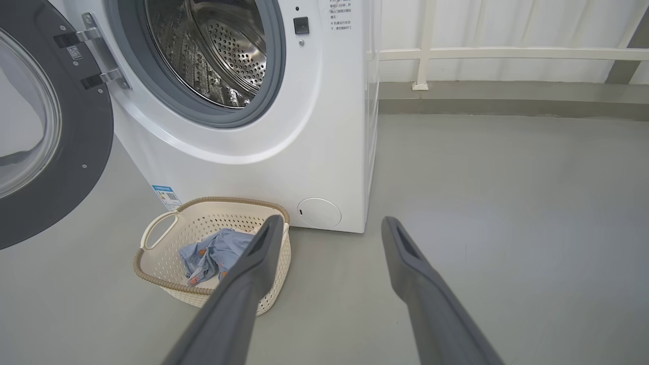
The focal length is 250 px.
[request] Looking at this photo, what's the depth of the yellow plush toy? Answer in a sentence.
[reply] I can't answer that: there isn't a yellow plush toy in the photo.
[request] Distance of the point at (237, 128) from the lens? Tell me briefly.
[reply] Somewhere near 49.8 cm.
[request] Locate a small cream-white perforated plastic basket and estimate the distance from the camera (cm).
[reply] (223, 199), 57.7 cm
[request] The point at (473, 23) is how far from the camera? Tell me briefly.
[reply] Depth: 98.6 cm.
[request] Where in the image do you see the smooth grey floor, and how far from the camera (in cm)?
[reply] (507, 228), 58.1 cm
